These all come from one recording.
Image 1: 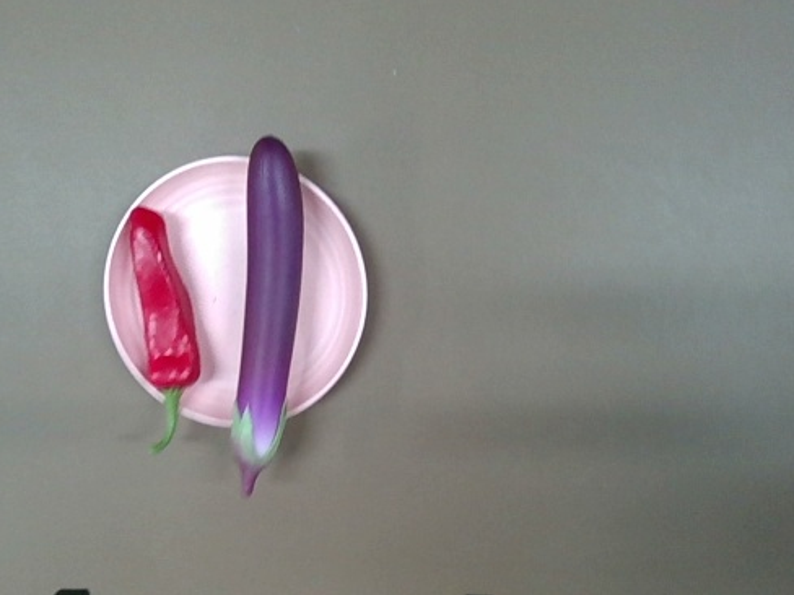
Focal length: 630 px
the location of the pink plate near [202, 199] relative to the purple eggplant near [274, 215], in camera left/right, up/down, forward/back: 58 mm left, 29 mm up and 59 mm forward
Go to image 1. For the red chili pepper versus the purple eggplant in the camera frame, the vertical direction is down.
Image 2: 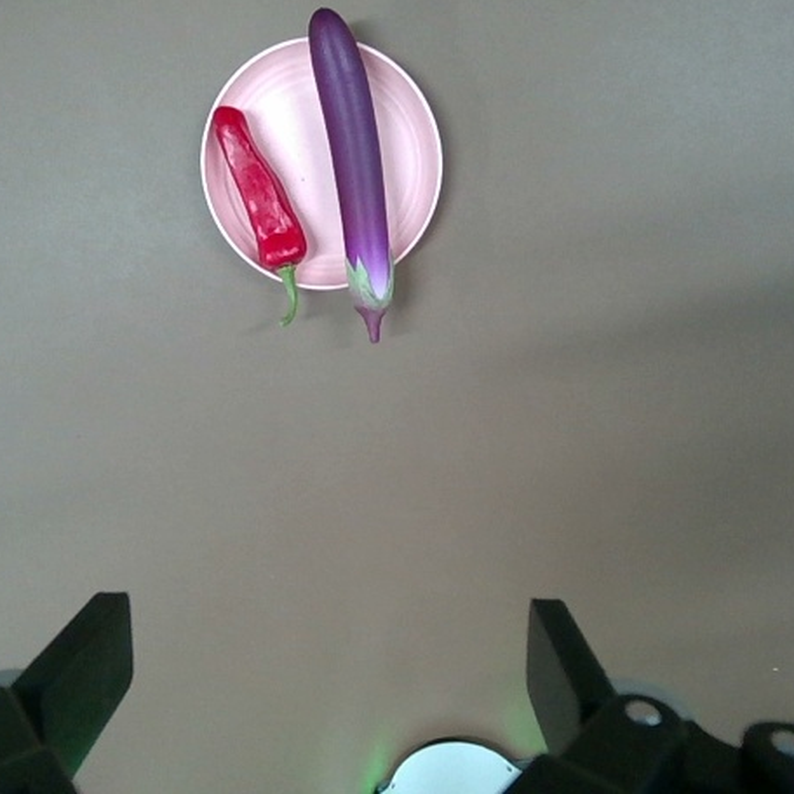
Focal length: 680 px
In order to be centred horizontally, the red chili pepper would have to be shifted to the right.
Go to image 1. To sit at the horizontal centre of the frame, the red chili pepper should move right.
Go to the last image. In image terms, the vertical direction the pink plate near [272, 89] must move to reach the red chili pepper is down.
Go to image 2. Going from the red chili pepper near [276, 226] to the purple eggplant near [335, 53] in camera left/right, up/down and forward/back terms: 51 mm right, 114 mm up and 57 mm back.
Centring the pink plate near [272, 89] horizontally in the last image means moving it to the right.
